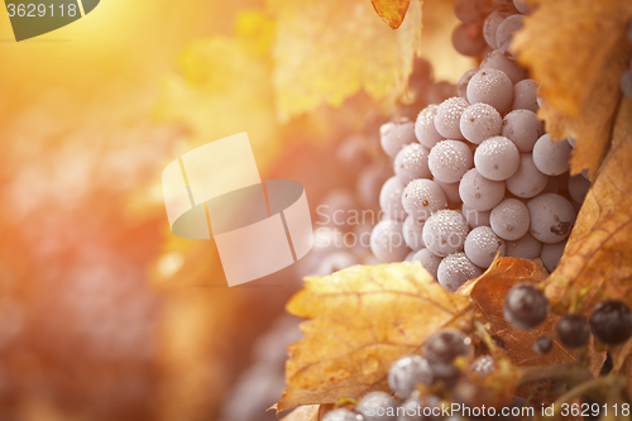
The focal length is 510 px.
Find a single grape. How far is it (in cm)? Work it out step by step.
Position in the image: (550, 218)
Edge pixels: (544, 194), (559, 242)
Span in the image = √((559 − 544)² + (242 − 194)²) = 50 px
True span ≈ 1.6 cm
Distance from the camera = focal length × true span / span in the image = 510 × 1.6 / 50 = 16.3 cm
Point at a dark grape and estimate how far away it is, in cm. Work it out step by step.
Position in the image: (526, 306)
Edge pixels: (507, 295), (545, 317)
Span in the image = √((545 − 507)² + (317 − 295)²) = 44 px
True span ≈ 1.0 cm
Distance from the camera = focal length × true span / span in the image = 510 × 1.0 / 44 = 11.6 cm
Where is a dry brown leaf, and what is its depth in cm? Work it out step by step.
Position in the image: (362, 328)
Edge pixels: (278, 403), (437, 285)
Span in the image = √((437 − 278)² + (403 − 285)²) = 198 px
True span ≈ 5.6 cm
Distance from the camera = focal length × true span / span in the image = 510 × 5.6 / 198 = 14.4 cm
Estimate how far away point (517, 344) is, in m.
0.16
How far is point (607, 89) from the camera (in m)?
0.13
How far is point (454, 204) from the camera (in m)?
0.18
